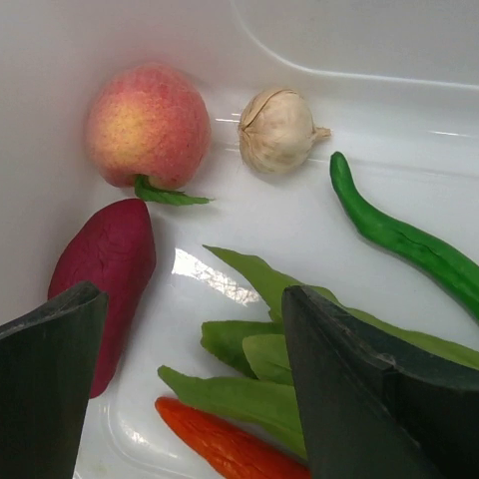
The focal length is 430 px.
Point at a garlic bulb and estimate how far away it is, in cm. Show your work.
Pixel: (280, 134)
Edge pixels: (245, 162), (306, 103)
Apparent span = sqrt((306 - 245)^2 + (162 - 103)^2) = 85 px
Real span ≈ 4.6 cm
Depth = focal length * real span / apparent span = 430 * 4.6 / 85 = 23.3 cm
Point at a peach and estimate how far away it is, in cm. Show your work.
Pixel: (148, 127)
Edge pixels: (87, 121), (209, 129)
Apparent span = sqrt((209 - 87)^2 + (129 - 121)^2) = 122 px
Real span ≈ 6.6 cm
Depth = focal length * real span / apparent span = 430 * 6.6 / 122 = 23.3 cm
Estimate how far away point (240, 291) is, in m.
0.258
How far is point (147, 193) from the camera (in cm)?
24.7
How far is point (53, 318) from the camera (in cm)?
10.4
